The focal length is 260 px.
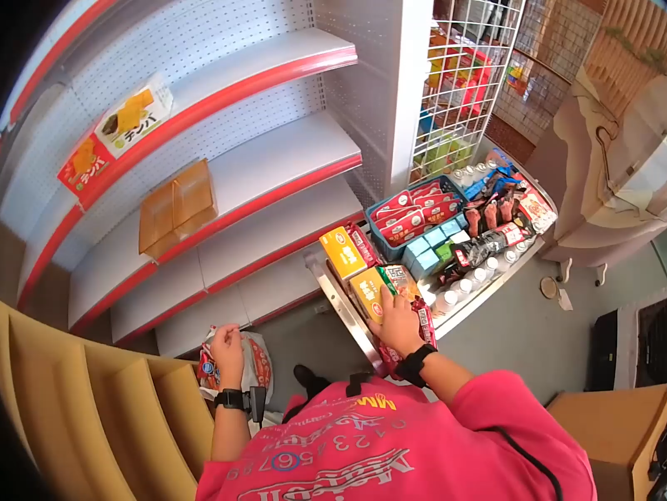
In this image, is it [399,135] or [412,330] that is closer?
[412,330]

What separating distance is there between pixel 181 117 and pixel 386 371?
658 mm

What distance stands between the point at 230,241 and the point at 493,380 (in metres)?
1.007

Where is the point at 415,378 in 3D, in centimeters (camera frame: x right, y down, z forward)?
(14.7, 24.0, 41.8)

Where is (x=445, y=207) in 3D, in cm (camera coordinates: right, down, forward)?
(31.9, -12.5, 68.0)

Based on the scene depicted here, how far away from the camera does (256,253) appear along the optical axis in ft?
3.562

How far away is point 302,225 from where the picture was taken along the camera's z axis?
1.107m

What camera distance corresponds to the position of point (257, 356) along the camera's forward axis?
116.3 centimetres

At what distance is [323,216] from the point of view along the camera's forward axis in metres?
1.103

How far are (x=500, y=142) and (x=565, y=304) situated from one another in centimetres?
131.8

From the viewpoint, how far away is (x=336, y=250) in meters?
0.600

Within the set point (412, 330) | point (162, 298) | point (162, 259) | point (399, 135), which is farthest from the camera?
point (162, 298)

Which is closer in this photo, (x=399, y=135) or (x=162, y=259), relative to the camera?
(x=399, y=135)

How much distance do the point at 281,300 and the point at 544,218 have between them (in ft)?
3.825

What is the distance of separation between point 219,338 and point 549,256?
167.7 cm

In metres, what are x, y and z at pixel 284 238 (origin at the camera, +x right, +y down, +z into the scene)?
(-0.219, -0.054, 1.122)

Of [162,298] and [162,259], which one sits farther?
[162,298]

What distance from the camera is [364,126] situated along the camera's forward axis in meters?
0.821

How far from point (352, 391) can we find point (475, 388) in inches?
7.96

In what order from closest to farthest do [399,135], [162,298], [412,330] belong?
[412,330] → [399,135] → [162,298]

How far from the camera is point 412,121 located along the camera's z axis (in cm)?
53.3

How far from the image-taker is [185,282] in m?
0.925

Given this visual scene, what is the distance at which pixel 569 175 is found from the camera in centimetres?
102.6
